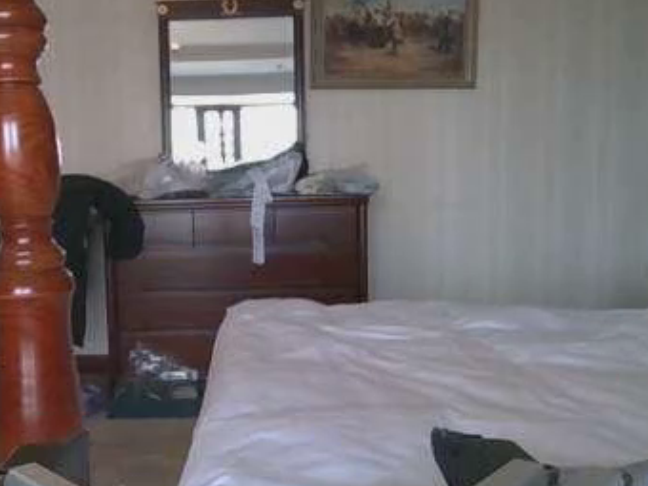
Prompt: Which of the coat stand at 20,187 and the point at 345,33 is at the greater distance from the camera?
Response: The point at 345,33

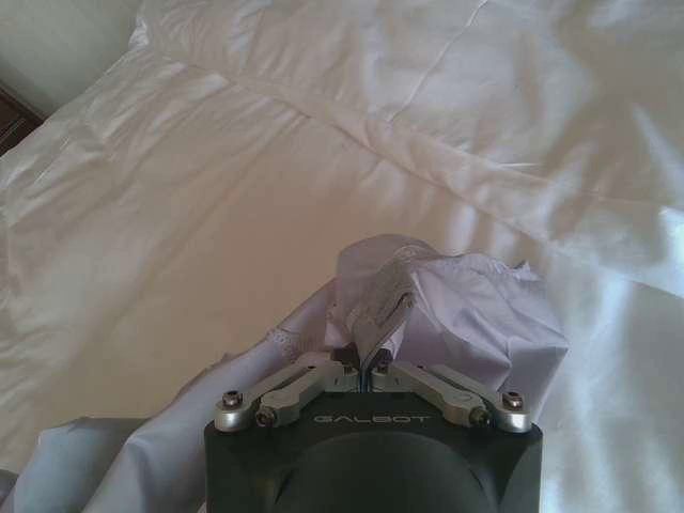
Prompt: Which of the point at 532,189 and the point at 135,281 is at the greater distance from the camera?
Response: The point at 135,281

